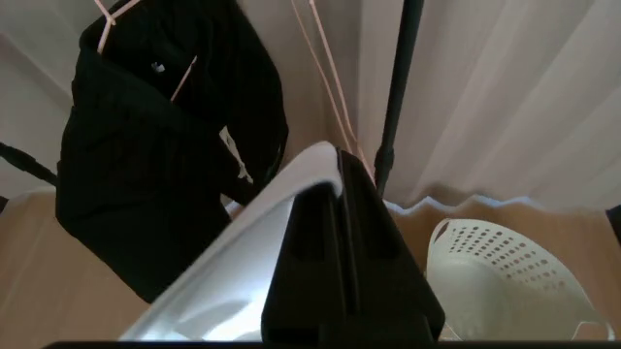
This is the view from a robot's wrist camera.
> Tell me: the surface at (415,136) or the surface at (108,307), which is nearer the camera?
The surface at (415,136)
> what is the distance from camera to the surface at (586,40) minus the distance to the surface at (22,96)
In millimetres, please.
-269 millimetres
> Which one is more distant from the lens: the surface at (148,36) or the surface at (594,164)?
The surface at (594,164)
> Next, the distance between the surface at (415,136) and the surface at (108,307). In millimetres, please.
1369 millimetres
